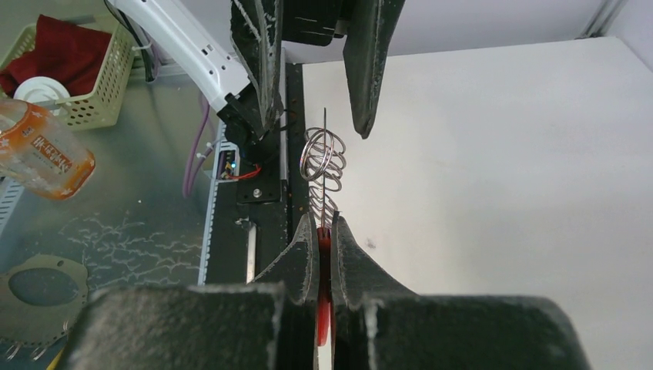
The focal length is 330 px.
Comparing pixel (356, 33) with the orange bottle at (42, 150), the object at greater depth is the orange bottle at (42, 150).
Looking at pixel (270, 153) and pixel (135, 281), the camera sits closer to pixel (135, 281).
In the real scene, the orange bottle at (42, 150) and pixel (356, 33) are separated by 53.8 cm, point to point.
Pixel (122, 99) is at a depth of 69.0 cm.
The estimated depth of pixel (311, 119) from the camera is 63.9 cm.
The direct distance between pixel (447, 14) and pixel (135, 281) works out to 78.6 cm.
